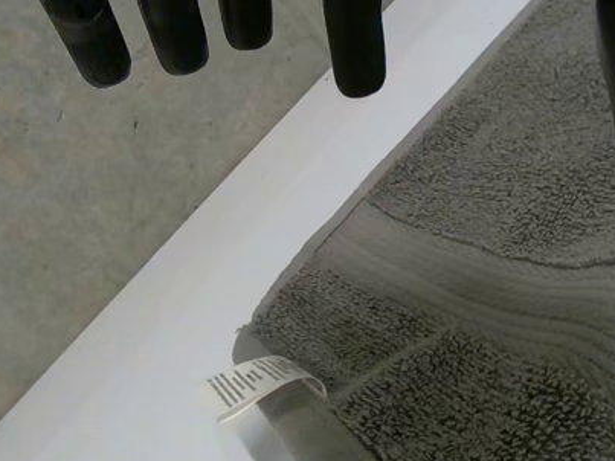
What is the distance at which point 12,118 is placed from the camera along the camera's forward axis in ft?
1.82

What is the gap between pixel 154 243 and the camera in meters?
0.62

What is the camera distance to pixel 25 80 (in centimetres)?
55.3

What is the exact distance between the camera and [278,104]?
0.65 m

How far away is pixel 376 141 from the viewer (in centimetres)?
49.8

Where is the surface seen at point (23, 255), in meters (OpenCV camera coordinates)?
(-0.262, 0.023, 0.577)

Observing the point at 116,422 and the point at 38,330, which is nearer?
the point at 116,422

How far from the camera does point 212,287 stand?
1.627ft

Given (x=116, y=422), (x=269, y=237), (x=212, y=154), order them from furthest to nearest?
(x=212, y=154), (x=269, y=237), (x=116, y=422)

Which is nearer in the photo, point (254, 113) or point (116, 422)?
point (116, 422)

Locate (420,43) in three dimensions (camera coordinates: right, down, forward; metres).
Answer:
(0.108, -0.179, 0.567)

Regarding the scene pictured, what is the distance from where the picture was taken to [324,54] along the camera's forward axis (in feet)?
2.16

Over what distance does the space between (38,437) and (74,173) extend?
23.6cm

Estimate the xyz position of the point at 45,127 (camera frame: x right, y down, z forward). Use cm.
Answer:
(-23.7, -9.4, 56.6)

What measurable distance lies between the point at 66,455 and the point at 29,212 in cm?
25.0

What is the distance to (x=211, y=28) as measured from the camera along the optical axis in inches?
23.83

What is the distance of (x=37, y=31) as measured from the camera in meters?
0.55

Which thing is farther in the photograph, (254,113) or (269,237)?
(254,113)

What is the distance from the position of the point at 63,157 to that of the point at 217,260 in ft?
0.60

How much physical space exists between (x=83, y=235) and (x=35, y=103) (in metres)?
0.13

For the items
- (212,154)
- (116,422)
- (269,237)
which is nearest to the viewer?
(116,422)

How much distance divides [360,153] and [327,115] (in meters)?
0.10

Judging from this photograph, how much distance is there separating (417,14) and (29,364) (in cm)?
51.6
